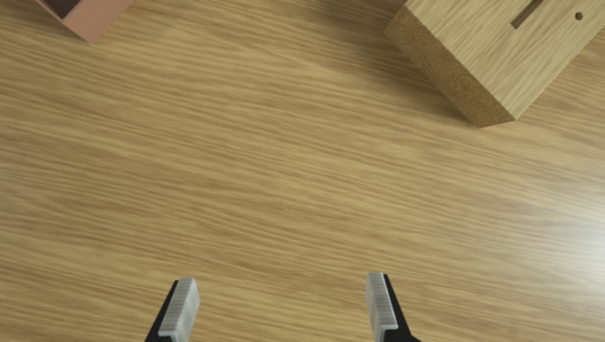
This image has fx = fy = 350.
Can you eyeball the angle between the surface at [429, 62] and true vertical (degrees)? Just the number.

0

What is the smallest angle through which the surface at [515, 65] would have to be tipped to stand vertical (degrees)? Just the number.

90

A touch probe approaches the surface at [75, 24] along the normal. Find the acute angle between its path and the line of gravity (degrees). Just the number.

90

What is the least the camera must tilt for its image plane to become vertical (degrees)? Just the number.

85

